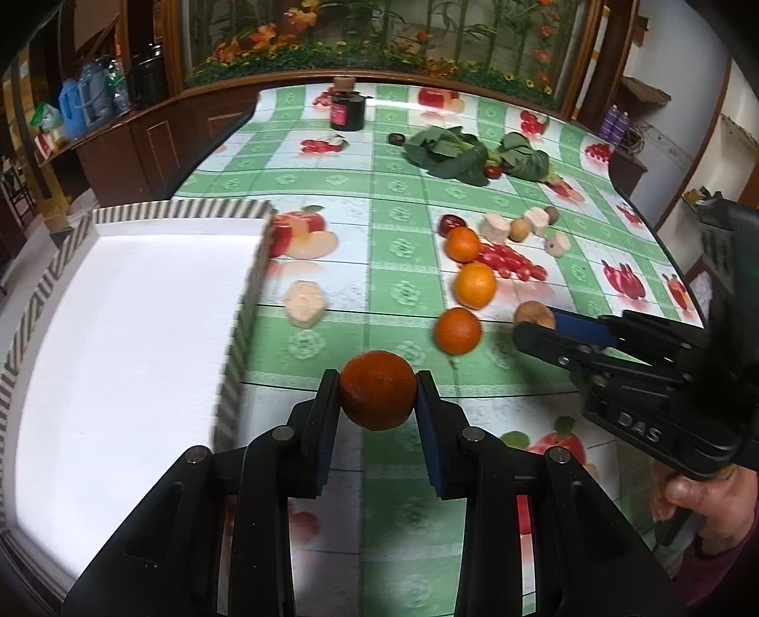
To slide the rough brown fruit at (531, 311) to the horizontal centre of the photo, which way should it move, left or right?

Left

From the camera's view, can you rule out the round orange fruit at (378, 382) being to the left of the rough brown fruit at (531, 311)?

No

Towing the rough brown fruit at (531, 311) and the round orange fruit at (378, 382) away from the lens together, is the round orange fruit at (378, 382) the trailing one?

Yes

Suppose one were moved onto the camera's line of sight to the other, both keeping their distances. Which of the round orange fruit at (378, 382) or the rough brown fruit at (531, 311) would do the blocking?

The round orange fruit

